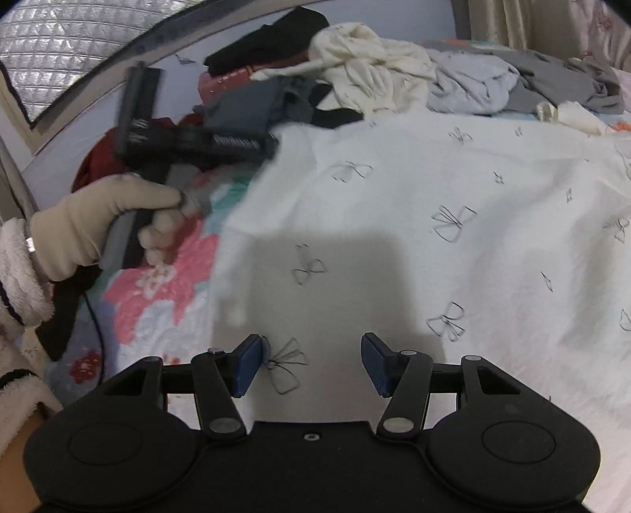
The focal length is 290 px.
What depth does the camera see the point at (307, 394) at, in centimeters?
Depth: 16.3 cm.

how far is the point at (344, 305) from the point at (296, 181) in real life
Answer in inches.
My estimate is 6.4 in.

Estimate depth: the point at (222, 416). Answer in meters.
I'd say 0.062 m.

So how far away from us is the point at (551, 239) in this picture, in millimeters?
Close to 156 mm.

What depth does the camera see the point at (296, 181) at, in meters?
Roughly 0.296 m.

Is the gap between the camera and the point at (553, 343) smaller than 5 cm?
No

